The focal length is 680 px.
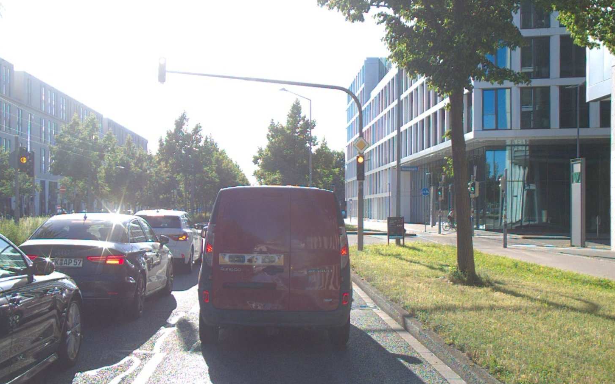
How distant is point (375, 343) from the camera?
820 centimetres

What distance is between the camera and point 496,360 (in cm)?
647

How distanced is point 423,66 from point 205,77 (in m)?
11.2

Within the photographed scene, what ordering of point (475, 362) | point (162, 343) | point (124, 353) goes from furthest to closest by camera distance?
point (162, 343) → point (124, 353) → point (475, 362)

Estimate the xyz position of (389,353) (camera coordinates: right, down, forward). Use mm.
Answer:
(906, 1701, 7546)

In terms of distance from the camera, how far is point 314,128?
2677 inches

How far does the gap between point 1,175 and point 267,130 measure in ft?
109

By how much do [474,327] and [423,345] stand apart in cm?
70

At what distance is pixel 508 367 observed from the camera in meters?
6.21

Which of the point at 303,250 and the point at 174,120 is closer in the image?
the point at 303,250

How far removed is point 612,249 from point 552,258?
22.1 ft

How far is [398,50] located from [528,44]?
2.77m

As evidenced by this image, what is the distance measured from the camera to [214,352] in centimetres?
733

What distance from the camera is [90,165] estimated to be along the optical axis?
67.4 metres

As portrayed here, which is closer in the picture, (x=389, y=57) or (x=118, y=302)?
(x=118, y=302)

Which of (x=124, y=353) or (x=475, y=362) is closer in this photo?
(x=475, y=362)

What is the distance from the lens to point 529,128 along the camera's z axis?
49359mm

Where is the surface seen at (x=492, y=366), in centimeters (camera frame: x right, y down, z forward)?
(171, 154, 634)

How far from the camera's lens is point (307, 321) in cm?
738

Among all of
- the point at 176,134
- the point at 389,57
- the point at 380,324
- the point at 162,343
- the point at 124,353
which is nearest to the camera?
the point at 124,353

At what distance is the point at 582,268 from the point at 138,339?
1639 centimetres

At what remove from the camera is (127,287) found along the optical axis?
350 inches

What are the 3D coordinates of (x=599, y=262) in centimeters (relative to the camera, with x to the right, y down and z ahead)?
(965, 221, 2283)
